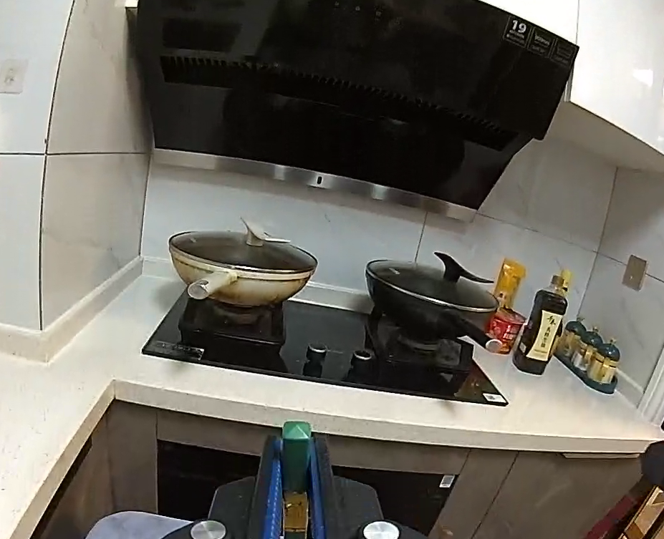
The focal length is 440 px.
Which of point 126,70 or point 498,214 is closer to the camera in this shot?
point 126,70

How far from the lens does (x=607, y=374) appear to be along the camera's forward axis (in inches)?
42.03

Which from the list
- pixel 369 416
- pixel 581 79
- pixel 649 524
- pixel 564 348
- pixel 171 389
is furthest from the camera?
pixel 564 348

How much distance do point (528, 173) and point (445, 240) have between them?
354mm

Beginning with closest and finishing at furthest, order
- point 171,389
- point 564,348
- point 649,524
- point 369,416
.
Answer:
point 171,389 < point 369,416 < point 649,524 < point 564,348

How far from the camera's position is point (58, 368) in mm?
627

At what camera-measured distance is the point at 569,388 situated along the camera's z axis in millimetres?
1041

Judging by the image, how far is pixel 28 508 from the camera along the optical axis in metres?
0.35

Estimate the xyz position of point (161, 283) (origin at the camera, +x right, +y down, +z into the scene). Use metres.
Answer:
(-0.467, 0.030, 1.150)

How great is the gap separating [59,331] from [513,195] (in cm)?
124.3

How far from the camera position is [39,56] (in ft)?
1.72

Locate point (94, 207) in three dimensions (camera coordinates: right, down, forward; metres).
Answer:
(-0.480, -0.142, 0.805)

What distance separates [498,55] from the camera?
781 mm

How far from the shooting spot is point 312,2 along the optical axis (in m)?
0.73

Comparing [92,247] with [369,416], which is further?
[92,247]

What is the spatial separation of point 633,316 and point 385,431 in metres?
0.92

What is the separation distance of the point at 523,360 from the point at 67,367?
1.07 m

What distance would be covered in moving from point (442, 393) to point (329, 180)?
603 mm

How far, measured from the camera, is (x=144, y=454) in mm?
707

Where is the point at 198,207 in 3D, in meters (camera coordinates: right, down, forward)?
(-0.365, -0.178, 1.181)

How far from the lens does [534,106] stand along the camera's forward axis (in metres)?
0.84

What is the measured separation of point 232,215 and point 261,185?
11.6 centimetres

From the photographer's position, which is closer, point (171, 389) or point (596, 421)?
point (171, 389)
